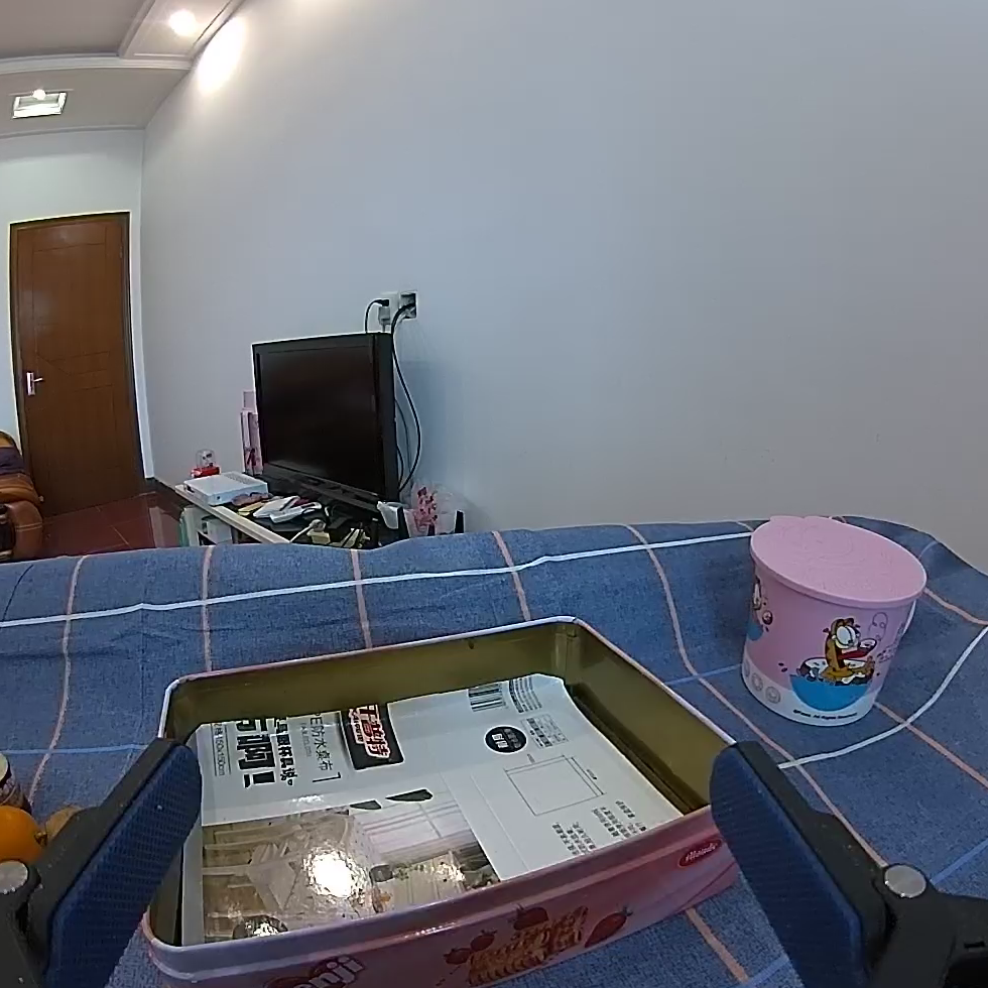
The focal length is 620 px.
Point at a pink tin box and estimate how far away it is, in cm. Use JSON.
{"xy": [616, 878], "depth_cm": 16.2}
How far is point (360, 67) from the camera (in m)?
1.505
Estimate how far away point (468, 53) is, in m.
1.200
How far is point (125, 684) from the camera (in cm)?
30.3
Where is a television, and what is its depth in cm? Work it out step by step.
Location: (325, 396)
Edges: (322, 337), (331, 497)
Span in the image = √((331 − 322)² + (497 − 337)²) = 160 px
True span ≈ 47.1 cm
Distance = focal length × true span ÷ span in the image = 620 × 47.1 ÷ 160 = 182.5 cm
